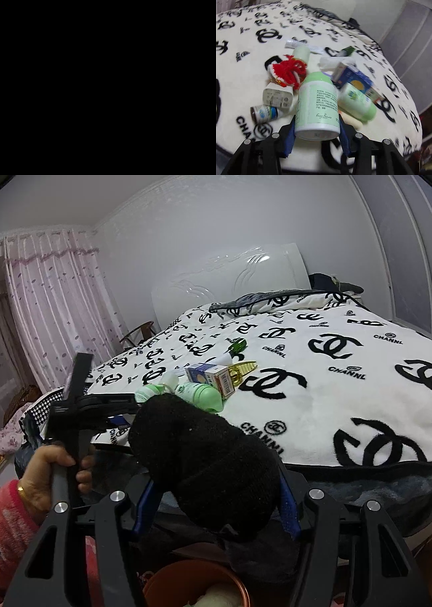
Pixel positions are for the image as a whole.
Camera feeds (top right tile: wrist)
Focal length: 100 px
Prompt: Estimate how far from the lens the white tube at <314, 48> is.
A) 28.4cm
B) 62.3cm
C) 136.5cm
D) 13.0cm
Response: A) 28.4cm

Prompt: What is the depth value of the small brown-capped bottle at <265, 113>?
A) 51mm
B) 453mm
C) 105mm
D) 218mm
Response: C) 105mm

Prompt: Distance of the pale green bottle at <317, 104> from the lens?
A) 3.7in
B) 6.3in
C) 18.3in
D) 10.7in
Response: A) 3.7in

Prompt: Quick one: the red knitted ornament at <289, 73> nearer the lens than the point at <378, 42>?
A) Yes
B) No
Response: A) Yes

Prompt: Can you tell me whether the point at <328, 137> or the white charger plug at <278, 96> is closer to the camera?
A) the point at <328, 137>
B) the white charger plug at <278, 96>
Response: A) the point at <328, 137>

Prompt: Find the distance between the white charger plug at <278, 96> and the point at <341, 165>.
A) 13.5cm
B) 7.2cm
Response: A) 13.5cm

